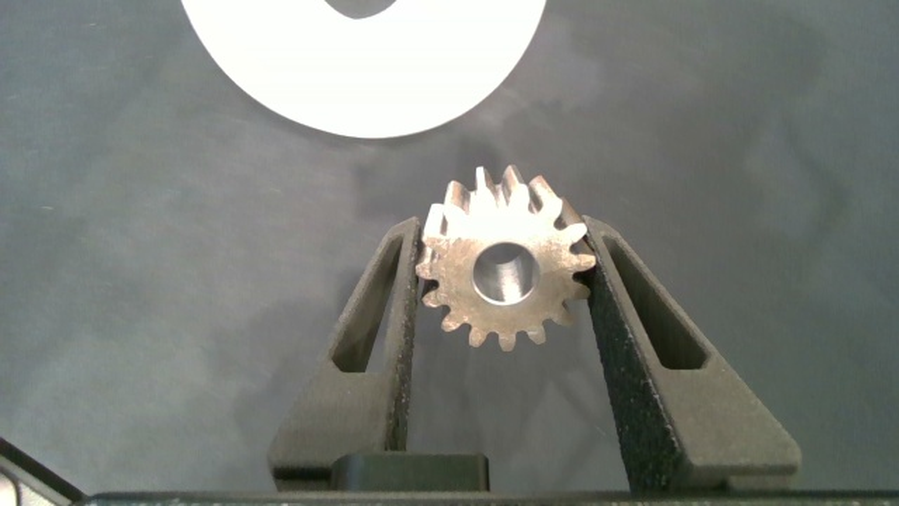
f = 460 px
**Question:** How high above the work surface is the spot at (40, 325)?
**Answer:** 0 mm

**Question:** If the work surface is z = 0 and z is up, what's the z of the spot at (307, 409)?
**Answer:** 137 mm

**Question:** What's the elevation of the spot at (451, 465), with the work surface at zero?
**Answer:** 148 mm

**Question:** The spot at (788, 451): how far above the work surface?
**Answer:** 145 mm

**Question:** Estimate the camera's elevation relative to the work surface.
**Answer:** 201 mm

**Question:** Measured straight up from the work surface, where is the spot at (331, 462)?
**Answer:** 144 mm

